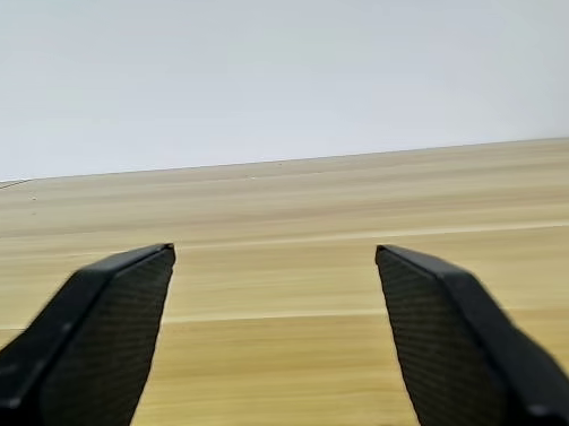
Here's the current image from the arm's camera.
Give me the direct distance from the surface at <222, 255> to the surface at <372, 135>. (Unit: mm) Leave out the unit.
375
how far is it the surface at <330, 11> to the surface at <8, 38>
(Unit: mm) Leave out the unit.
483
The surface at <330, 11> — depth? (Unit: mm) Leave out the unit.
497
